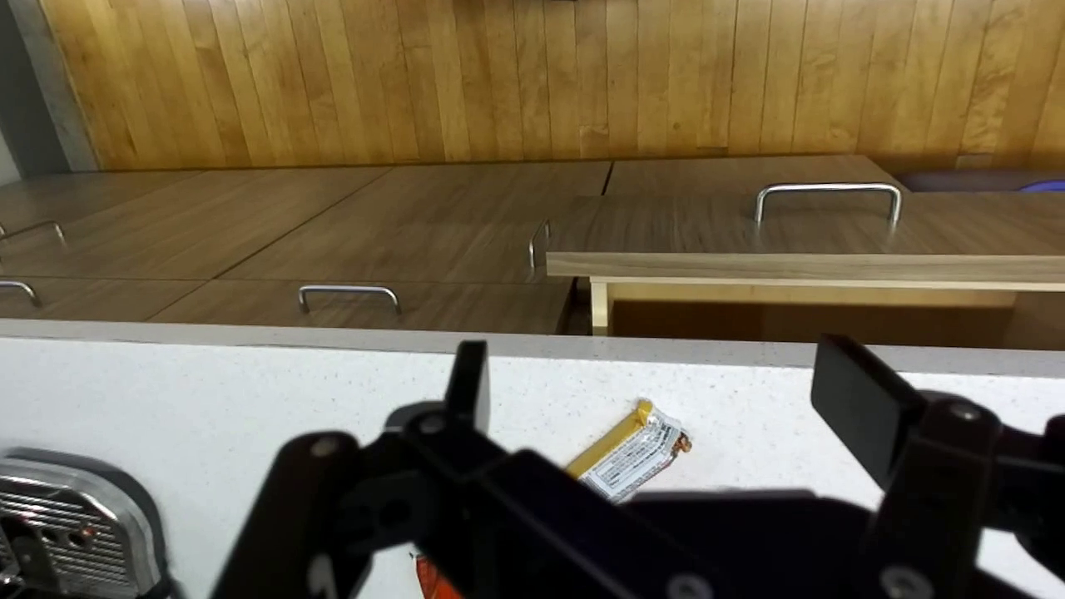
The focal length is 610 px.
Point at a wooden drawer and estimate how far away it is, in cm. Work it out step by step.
Pixel: (475, 309)
Endpoints: (174, 304), (566, 308)
Apparent size = sqrt((566 - 174)**2 + (308 - 304)**2) = 392 px
Real size ~ 42.5 cm
Distance from the camera = focal length * real size / apparent size = 610 * 42.5 / 392 = 66.1 cm
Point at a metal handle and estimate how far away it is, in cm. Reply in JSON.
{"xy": [782, 188], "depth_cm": 48.1}
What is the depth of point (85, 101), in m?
1.39
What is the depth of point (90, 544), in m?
0.60
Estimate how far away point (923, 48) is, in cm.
104.1
